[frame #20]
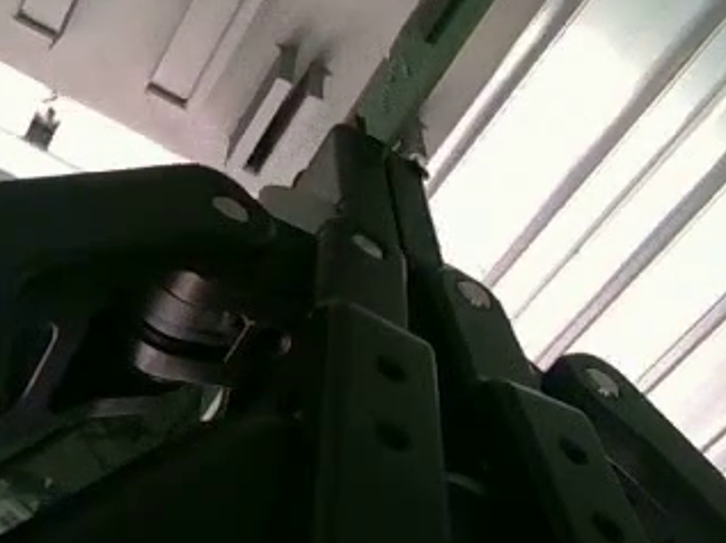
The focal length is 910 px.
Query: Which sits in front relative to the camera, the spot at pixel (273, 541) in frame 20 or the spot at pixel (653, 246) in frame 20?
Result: spot at pixel (273, 541) in frame 20
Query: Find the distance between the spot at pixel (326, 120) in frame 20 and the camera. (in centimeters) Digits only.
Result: 28.5
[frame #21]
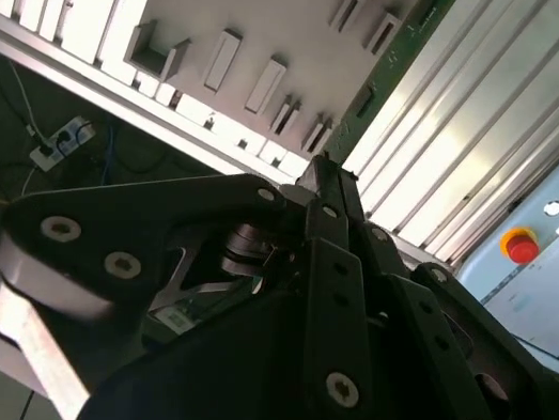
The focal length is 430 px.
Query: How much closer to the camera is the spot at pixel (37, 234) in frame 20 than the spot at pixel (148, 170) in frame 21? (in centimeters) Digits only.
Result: 130.8
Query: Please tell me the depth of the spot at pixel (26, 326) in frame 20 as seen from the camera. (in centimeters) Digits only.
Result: 9.2
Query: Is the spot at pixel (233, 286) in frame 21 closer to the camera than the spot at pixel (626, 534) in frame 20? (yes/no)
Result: No.
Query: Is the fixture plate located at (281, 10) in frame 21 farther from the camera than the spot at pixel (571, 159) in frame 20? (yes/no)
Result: Yes.
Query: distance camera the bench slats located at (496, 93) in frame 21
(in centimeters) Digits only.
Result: 39.3
